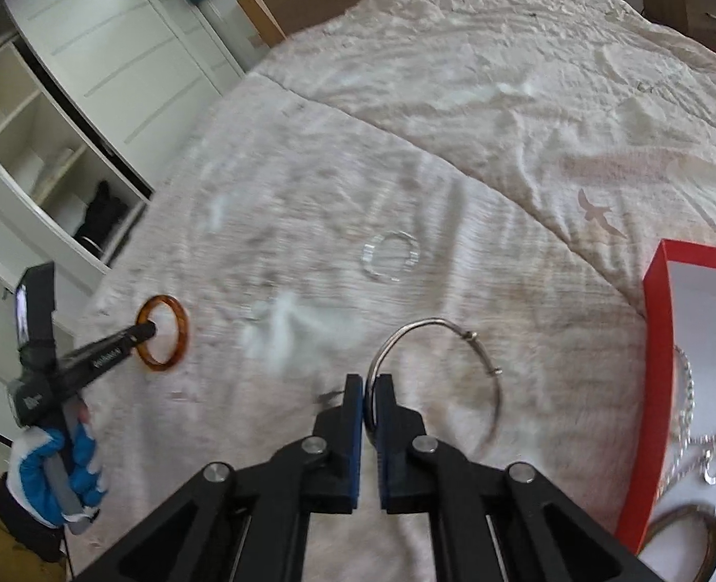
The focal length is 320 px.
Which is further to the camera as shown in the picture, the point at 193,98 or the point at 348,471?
the point at 193,98

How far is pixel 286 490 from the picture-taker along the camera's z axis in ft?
0.203

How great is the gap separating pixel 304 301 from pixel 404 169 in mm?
141

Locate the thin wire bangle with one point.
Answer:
(434, 366)

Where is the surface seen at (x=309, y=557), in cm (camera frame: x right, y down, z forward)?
(-2.9, 14.7, 12.7)

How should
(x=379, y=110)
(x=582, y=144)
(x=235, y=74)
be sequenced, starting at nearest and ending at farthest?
1. (x=582, y=144)
2. (x=379, y=110)
3. (x=235, y=74)

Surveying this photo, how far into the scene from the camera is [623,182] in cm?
15.8

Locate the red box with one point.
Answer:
[652,366]

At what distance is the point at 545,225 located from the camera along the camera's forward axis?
0.172 m

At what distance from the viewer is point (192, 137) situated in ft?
2.846

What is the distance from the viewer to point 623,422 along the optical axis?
0.099 m

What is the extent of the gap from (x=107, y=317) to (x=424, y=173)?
1.799 feet

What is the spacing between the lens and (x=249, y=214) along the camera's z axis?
0.341 meters

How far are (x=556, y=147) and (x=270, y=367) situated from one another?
274mm

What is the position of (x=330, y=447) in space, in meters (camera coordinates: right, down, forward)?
(-0.008, 0.043, 0.078)

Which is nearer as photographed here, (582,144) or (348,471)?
(348,471)

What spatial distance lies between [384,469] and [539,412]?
94mm

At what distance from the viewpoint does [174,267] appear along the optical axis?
378 mm

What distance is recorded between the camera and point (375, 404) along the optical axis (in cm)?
10.2
